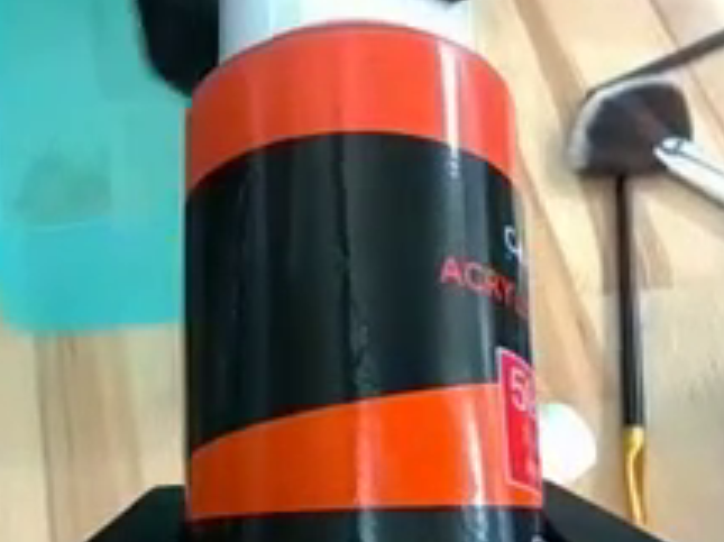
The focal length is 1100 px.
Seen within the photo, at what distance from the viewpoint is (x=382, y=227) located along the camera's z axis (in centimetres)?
9.2

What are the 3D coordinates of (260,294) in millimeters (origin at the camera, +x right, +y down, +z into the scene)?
(-8, 2, 91)

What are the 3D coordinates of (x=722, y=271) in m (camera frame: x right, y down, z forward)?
(0.145, 0.001, 0.462)

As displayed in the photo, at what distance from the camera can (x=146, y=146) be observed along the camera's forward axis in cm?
46.2

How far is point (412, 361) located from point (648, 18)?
1.668 feet

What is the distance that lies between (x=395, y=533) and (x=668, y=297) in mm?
386

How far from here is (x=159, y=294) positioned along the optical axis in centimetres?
39.0

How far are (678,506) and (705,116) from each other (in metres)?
0.205

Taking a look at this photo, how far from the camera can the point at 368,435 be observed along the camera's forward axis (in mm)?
84

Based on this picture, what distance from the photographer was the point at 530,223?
18.32 inches

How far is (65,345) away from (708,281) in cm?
25.5

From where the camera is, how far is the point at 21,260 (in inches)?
14.17

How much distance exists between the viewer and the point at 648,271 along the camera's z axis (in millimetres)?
457

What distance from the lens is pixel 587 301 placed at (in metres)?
0.443

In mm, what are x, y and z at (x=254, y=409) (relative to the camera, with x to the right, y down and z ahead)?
(-9, 11, 87)

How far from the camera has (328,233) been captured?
91 mm

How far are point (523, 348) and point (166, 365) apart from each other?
0.313 metres

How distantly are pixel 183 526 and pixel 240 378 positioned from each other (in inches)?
0.56
